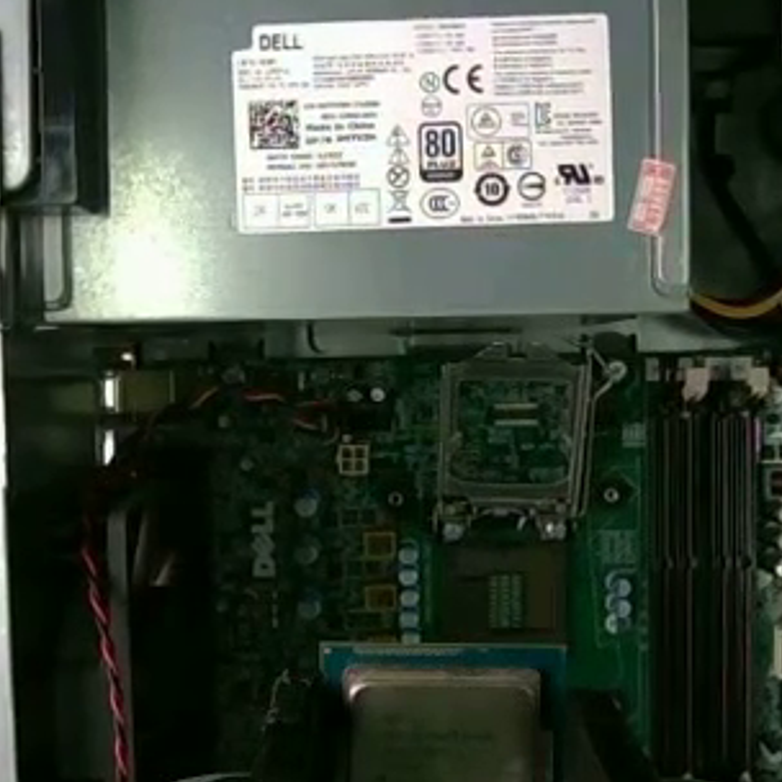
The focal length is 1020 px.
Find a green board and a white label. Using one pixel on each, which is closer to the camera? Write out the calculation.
Green board: at (330, 533), depth ~ 35.5 cm
White label: at (379, 124), depth ~ 21.0 cm
Compare the depths: 21.0 < 35.5
Closer to the camera: white label
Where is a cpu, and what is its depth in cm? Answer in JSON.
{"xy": [438, 765], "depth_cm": 15.7}
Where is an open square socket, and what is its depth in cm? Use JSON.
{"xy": [508, 420], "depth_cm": 35.3}
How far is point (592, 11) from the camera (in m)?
0.209
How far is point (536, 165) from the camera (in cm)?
21.1
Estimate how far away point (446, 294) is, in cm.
21.2
